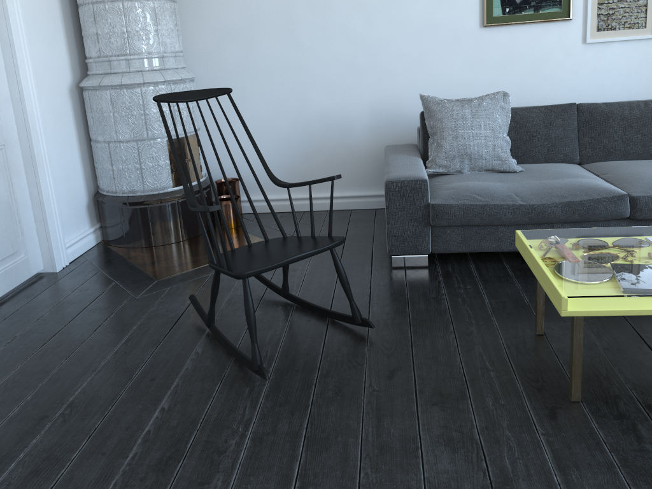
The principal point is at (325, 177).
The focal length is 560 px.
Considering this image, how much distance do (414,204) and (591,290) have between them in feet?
28.2

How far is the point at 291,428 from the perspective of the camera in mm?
1751

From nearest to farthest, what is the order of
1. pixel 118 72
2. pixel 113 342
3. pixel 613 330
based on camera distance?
pixel 613 330 → pixel 113 342 → pixel 118 72

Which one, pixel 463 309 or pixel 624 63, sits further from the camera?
pixel 624 63

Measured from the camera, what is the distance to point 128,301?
277 cm

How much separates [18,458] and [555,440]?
1604 mm

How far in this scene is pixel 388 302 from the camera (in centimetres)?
256

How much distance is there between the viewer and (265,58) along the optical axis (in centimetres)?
390

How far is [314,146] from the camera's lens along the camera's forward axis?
400cm

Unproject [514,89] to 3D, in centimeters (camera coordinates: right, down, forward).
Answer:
(127, -59, 377)

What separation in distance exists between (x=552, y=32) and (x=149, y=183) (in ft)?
9.07

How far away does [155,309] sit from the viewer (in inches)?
105

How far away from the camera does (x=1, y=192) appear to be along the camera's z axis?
2.91m

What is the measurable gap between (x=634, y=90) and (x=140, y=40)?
10.4 feet

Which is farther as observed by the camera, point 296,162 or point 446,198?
point 296,162

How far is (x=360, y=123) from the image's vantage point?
3.93 meters

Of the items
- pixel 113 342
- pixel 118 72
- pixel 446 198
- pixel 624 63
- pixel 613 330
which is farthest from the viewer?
pixel 624 63

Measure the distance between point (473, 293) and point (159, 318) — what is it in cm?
145

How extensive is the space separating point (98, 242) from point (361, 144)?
1.90m

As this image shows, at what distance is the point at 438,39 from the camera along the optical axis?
148 inches

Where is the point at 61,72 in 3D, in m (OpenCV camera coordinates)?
(-1.61, -0.64, 3.41)

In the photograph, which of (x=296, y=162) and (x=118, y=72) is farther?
(x=296, y=162)

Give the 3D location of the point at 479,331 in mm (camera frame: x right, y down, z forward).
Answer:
(615, 617, 2251)
